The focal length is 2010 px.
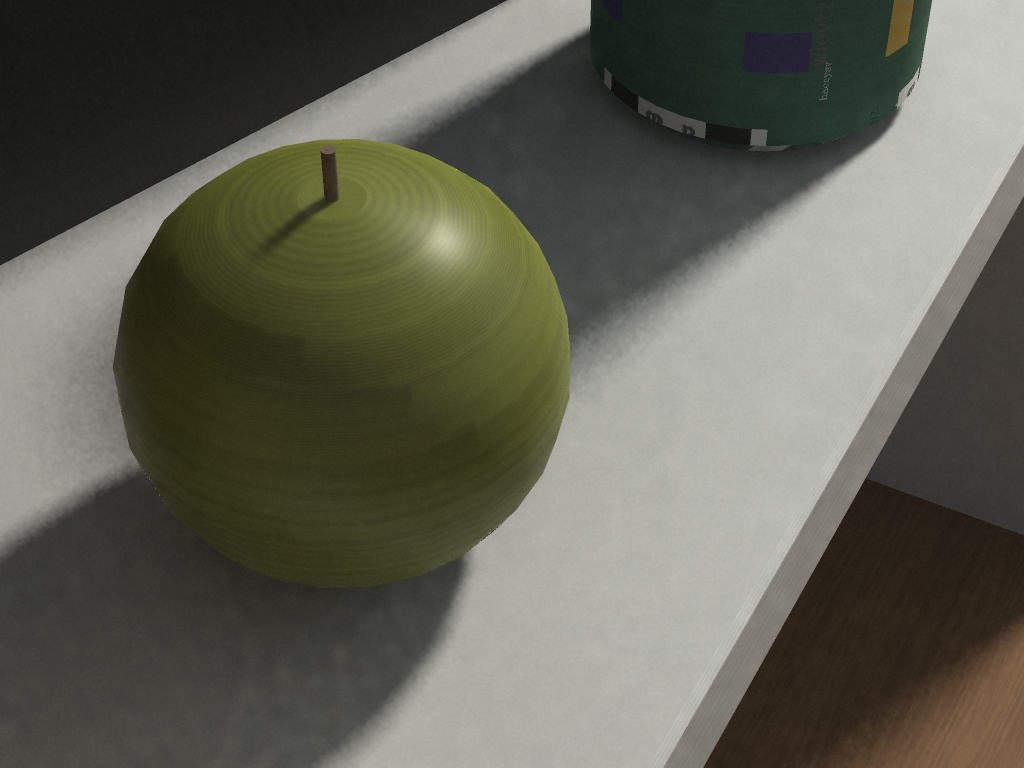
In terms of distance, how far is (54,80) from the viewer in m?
0.43

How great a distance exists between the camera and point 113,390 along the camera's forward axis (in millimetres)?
417

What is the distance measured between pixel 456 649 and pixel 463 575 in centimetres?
1.8

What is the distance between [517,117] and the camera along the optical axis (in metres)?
0.49

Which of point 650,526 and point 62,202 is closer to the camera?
point 650,526

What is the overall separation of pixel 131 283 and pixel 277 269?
38 mm

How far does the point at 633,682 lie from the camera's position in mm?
361

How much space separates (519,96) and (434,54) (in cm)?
2.8

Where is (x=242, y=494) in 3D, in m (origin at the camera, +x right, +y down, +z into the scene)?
(-0.045, 0.018, 0.335)

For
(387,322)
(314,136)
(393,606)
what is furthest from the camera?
(314,136)

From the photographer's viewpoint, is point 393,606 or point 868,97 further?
point 868,97

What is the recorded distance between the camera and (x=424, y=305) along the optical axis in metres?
0.33

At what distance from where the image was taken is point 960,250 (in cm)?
45.2

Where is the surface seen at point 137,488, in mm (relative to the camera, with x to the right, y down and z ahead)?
(-74, 21, 396)

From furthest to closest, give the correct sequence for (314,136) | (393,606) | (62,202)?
(314,136)
(62,202)
(393,606)

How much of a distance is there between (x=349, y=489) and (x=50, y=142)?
14.7 cm

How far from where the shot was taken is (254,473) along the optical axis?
0.33 m

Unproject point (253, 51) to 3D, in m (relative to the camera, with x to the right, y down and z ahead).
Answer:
(-0.060, -0.078, 0.468)

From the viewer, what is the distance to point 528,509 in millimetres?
392

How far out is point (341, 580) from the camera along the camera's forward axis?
13.90 inches

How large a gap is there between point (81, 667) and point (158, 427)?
53 millimetres

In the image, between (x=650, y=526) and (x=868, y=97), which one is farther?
(x=868, y=97)

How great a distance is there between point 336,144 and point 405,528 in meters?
0.07
